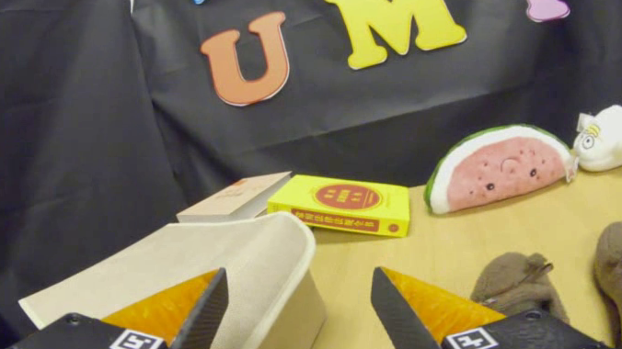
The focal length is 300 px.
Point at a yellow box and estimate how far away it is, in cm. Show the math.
Location: (341, 205)
Edge pixels: (271, 196), (410, 213)
Size in the image = sqrt((410 - 271)^2 + (213 - 196)^2) = 140 px
True size: about 25.5 cm
Depth = focal length * true size / size in the image = 300 * 25.5 / 140 = 54.6 cm
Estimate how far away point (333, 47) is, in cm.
82.9
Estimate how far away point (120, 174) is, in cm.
89.4
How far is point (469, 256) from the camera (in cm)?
33.3
